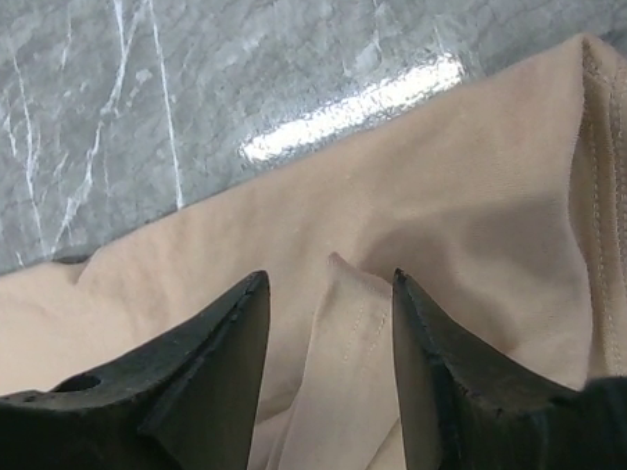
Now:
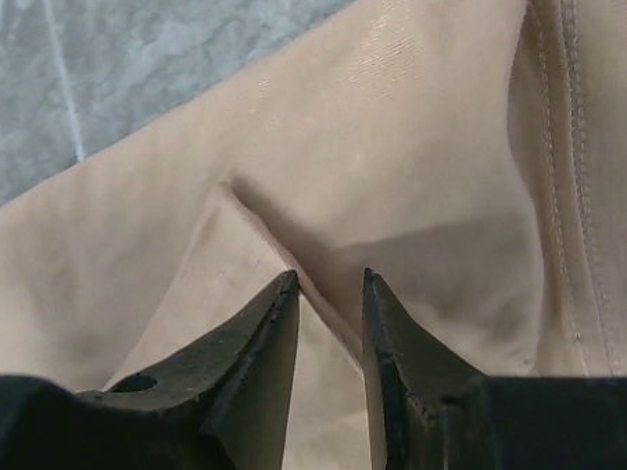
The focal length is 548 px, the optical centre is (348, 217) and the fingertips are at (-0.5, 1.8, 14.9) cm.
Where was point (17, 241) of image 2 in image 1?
[120, 276]
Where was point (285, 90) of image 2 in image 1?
[376, 162]
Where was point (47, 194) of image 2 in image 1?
[149, 237]
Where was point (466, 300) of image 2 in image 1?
[525, 340]
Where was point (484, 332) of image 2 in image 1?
[540, 367]
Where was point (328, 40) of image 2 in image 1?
[414, 125]
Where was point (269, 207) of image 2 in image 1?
[358, 256]
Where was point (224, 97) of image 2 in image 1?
[320, 164]
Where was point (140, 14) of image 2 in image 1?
[246, 91]
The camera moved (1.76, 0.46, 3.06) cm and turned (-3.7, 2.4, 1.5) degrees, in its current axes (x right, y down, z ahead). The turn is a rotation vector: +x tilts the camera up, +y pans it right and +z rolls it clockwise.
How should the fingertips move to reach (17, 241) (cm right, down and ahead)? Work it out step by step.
In image 1: (120, 276)
Lens distortion: small
Corrected for the turn = (120, 276) rotated by (3.7, -2.4, -1.5) degrees = (95, 247)
Parallax in x = 95 − 17 = 78 px
Pixels from centre = 95 − 348 = -253 px
Depth = (focal length × move right − pixels from centre × move ahead) ÷ parallax = (548 × 1.76 − (-253) × 3.06) ÷ 78 = (964.48 − (-774.18)) ÷ 78 = 1738.66 ÷ 78 = 22.3 cm
Right of the camera = (x − centre x) × depth ÷ focal length = (17 − 348) × 22.3 ÷ 548 = -13.5 cm
Down from the camera = (y − centre y) × depth ÷ focal length = (241 − 217) × 22.3 ÷ 548 = 1.0 cm
Offset = (right, down, depth) − fingertips = (-13.5, 1.0, 22.3) − (-0.5, 1.8, 14.9) = (-13.0, -0.8, 7.4) cm
Between the fingers? no
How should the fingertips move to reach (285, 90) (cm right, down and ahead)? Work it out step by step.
In image 1: (376, 162)
Lens distortion: small
Corrected for the turn = (376, 162) rotated by (3.7, -2.4, -1.5) degrees = (351, 126)
Parallax in x = 351 − 285 = 66 px
Pixels from centre = 351 − 348 = 3 px
Depth = (focal length × move right − pixels from centre × move ahead) ÷ parallax = (548 × 1.76 − 3 × 3.06) ÷ 66 = (964.48 − 9.18) ÷ 66 = 955.3 ÷ 66 = 14.5 cm
Right of the camera = (x − centre x) × depth ÷ focal length = (285 − 348) × 14.5 ÷ 548 = -1.7 cm
Down from the camera = (y − centre y) × depth ÷ focal length = (90 − 217) × 14.5 ÷ 548 = -3.4 cm
Offset = (right, down, depth) − fingertips = (-1.7, -3.4, 14.5) − (-0.5, 1.8, 14.9) = (-1.2, -5.2, -0.4) cm
Between the fingers? no
